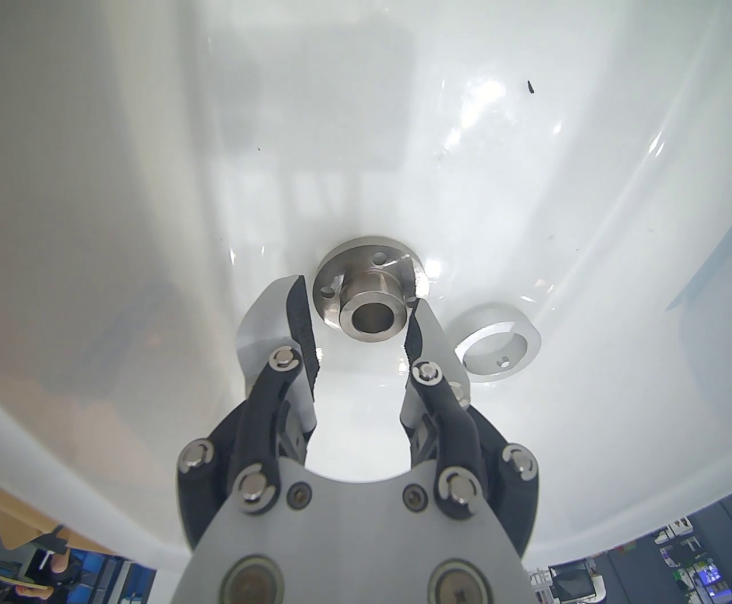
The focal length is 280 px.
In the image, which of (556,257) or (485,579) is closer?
(485,579)

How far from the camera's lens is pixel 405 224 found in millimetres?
120

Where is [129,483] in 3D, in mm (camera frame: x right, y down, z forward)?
(-81, 63, 91)

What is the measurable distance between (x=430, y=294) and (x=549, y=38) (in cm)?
10.6

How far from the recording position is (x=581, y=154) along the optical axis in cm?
10.3

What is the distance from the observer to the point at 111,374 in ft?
0.316

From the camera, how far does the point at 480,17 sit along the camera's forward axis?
0.078 metres

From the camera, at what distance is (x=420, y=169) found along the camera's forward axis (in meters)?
0.106

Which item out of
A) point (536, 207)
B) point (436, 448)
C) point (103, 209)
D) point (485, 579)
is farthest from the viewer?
point (536, 207)

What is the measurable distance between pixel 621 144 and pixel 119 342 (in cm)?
21.2

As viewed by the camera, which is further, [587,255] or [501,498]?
[587,255]

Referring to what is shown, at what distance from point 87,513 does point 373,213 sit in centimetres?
13.8

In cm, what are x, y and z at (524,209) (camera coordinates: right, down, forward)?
(7.3, -4.2, 11.6)

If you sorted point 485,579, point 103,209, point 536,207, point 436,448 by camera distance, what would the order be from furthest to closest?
point 536,207 > point 103,209 > point 436,448 > point 485,579

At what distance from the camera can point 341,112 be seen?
0.094 m

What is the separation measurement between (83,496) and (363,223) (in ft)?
0.429

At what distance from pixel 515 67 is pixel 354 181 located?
66mm

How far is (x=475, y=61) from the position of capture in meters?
0.086

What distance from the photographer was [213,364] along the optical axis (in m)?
0.161

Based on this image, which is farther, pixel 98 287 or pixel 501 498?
pixel 98 287

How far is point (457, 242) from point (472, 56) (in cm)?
6.7

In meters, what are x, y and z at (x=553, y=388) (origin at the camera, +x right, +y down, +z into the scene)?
(0.148, 0.061, 0.198)

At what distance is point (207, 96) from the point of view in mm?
90
